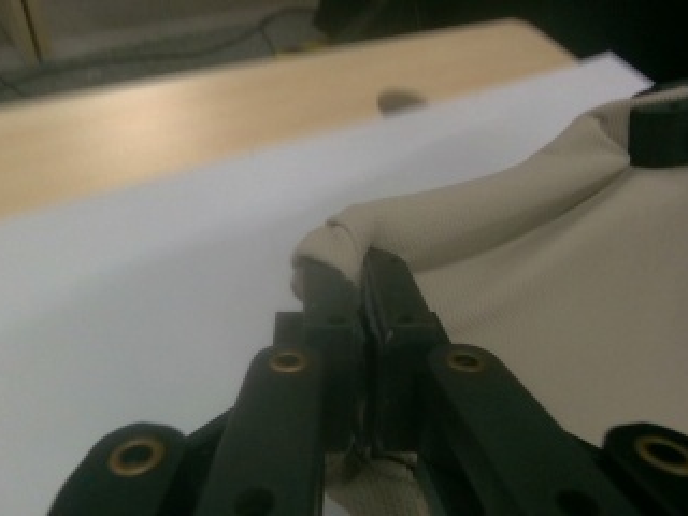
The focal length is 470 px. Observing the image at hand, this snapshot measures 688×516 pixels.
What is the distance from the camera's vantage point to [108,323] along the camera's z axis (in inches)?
7.19

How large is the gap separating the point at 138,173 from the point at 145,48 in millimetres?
1316

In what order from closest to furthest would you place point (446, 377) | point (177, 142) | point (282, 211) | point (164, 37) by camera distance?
point (446, 377)
point (282, 211)
point (177, 142)
point (164, 37)

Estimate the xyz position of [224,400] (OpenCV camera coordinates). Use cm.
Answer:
(-4.7, 5.6, 17.9)

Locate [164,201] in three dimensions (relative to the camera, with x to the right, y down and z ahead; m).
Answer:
(-0.090, -0.028, 0.226)

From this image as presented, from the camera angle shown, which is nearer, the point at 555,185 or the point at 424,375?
the point at 424,375

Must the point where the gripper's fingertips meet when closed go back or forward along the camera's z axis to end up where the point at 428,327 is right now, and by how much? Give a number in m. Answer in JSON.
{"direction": "back", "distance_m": 0.032}

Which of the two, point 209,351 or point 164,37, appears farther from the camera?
point 164,37

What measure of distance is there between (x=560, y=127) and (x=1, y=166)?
1.234 feet

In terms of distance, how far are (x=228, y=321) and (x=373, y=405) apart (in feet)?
0.417

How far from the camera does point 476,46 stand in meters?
0.460

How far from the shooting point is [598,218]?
0.170 meters

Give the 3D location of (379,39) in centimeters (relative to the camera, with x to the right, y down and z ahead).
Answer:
(10.0, -63.6, 136.9)

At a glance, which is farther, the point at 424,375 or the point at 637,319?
the point at 637,319

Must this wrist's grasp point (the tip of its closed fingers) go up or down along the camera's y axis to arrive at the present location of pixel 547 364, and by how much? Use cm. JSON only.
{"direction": "down", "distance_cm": 2.9}

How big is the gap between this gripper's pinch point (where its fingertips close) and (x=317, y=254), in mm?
11

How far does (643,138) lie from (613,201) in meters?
0.025

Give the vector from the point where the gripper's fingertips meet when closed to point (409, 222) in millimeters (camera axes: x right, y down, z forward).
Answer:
(19, -18, 23)

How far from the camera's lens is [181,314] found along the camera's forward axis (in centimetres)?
19.4

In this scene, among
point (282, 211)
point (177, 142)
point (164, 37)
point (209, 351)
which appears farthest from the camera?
point (164, 37)

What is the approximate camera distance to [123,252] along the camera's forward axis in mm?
203

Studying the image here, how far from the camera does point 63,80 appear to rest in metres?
1.177

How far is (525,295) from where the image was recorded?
6.17 inches

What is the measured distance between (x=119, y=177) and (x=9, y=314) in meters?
0.107

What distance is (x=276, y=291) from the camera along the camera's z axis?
214mm

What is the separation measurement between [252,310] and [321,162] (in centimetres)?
10.7

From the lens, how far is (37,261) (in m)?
0.189
